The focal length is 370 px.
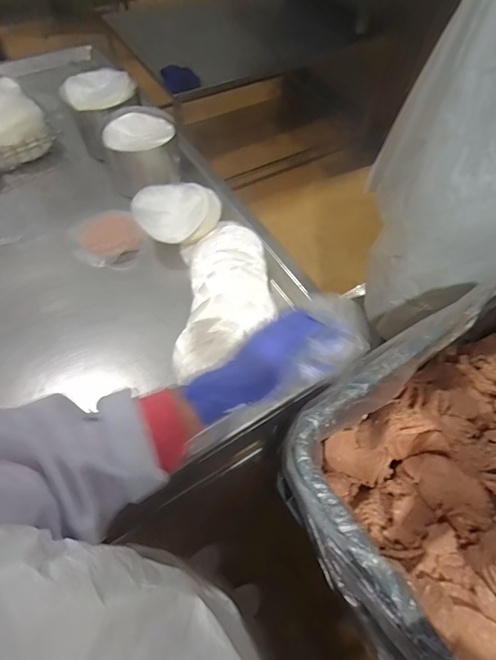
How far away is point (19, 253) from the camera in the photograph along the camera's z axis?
2.165ft

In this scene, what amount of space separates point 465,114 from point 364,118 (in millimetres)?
1665

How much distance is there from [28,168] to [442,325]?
2.828 feet

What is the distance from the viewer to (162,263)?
2.141ft

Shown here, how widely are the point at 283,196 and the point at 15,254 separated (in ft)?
4.839

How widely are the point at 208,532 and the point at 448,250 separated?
3.269 feet

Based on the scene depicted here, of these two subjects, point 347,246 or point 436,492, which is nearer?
point 436,492

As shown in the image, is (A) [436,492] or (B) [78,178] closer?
(A) [436,492]

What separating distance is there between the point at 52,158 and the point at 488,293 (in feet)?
2.917

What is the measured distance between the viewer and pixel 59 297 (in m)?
0.610

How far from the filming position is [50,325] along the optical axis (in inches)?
22.77

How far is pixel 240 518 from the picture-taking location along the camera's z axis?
1102 millimetres

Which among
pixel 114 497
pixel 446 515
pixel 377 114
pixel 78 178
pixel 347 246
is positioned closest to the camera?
pixel 114 497

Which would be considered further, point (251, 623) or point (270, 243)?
point (251, 623)

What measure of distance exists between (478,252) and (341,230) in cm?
118.3

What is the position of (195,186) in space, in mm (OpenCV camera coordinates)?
(-97, -266, 675)

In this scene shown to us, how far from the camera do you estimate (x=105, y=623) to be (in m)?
0.187

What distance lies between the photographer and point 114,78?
76.2 cm

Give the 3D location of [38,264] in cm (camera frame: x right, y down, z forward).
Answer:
(-37.2, -11.7, 64.9)

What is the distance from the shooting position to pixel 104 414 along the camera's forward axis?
340 mm

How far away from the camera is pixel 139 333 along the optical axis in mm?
584

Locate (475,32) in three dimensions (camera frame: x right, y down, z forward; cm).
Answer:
(35.3, -46.3, 56.7)

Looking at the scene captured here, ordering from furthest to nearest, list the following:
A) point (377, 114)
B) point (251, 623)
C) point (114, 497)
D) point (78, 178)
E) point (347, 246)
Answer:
point (377, 114) → point (347, 246) → point (251, 623) → point (78, 178) → point (114, 497)
